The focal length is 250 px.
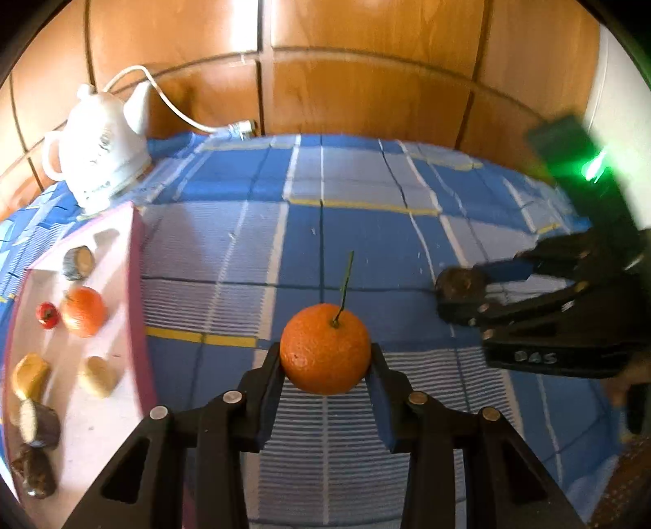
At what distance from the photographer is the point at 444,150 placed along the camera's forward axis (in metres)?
0.41

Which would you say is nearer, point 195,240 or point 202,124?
point 195,240

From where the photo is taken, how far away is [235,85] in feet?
1.12

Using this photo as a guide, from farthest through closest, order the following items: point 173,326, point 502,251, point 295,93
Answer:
point 295,93
point 502,251
point 173,326

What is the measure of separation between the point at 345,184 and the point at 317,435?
0.26 meters

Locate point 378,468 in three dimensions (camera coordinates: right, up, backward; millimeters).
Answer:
(29, -108, -99)

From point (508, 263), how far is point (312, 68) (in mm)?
411

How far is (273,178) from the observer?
0.29 metres

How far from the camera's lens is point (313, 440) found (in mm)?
110

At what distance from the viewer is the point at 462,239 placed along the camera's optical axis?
0.785 ft

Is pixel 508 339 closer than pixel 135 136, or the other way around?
pixel 508 339

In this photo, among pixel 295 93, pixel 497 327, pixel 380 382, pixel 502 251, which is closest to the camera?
pixel 380 382

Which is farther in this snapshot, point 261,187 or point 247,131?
point 247,131

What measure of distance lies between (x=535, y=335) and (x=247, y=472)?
15.9cm

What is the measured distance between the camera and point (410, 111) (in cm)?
39.2

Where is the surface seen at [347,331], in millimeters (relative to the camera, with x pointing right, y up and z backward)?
(9, -27, -100)

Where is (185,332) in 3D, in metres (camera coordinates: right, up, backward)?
(-0.095, -0.045, -0.147)

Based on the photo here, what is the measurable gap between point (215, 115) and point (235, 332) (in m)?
0.42

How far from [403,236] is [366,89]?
0.31 meters

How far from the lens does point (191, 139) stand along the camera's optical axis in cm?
39.5

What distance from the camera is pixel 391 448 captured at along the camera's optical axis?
59 mm

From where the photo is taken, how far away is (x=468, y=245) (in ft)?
0.77

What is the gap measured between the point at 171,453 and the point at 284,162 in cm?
33.4
